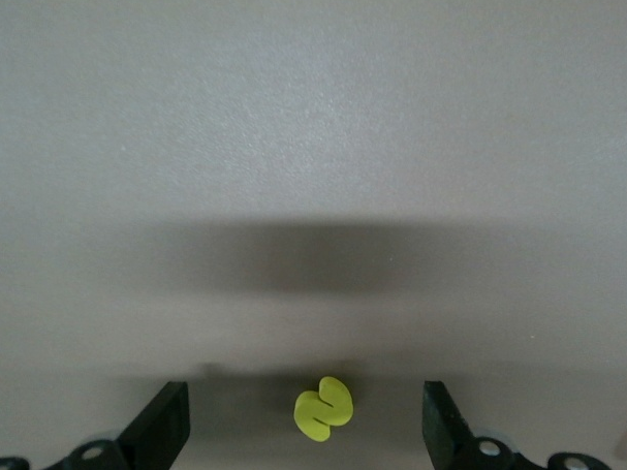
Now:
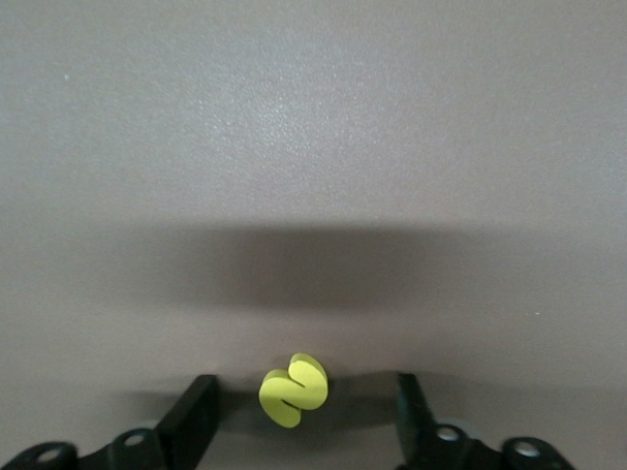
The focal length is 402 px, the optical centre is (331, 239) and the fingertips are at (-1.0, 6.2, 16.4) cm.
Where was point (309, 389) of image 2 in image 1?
[337, 408]
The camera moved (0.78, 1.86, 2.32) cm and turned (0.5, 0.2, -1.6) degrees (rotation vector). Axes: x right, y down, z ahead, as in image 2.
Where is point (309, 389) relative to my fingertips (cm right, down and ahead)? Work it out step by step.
Same point in image 1: (337, 408)
Lens distortion: small
Corrected for the turn = (337, 408) rotated by (-0.5, -0.2, 1.6) degrees = (331, 412)
Shift in y = 412 - 389 = 23 px
Pixels from centre = 412 - 239 = 173 px
Depth = (focal length × move down - pixels from centre × move ahead) / shift = (402 × 1.86 - 173 × 2.32) / 23 = (747.72 - 401.36) / 23 = 346.36 / 23 = 15.1 cm
Right of the camera = (x - centre x) × depth / focal length = (309 - 331) × 15.1 / 402 = -0.8 cm
Down from the camera = (y - centre y) × depth / focal length = (389 - 239) × 15.1 / 402 = 5.6 cm
From the fingertips = (right, down, depth) - fingertips = (-0.8, 5.6, 15.1) - (-1.0, 6.2, 16.4) = (0.2, -0.6, -1.3) cm
Between the fingers? yes
